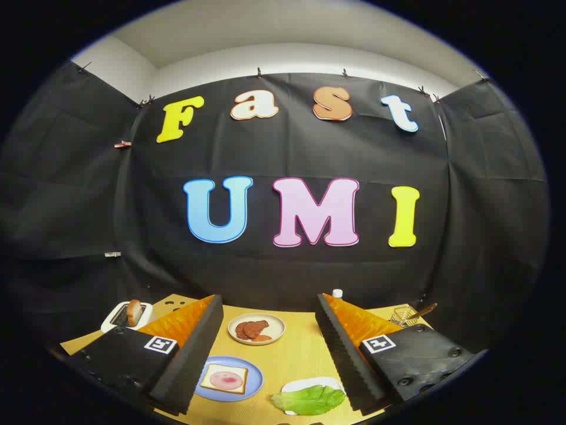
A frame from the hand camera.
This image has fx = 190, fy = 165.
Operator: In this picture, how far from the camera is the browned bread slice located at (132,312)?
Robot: 30 centimeters
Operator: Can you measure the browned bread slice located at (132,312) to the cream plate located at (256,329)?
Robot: 40 centimeters
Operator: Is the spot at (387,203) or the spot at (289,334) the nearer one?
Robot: the spot at (289,334)
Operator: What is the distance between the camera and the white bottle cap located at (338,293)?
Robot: 50 centimeters
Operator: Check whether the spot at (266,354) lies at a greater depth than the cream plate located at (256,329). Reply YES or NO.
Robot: NO
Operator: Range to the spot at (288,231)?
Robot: 77 centimeters
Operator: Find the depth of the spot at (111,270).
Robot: 72 centimeters
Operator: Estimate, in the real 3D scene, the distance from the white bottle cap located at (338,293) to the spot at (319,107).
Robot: 94 centimeters
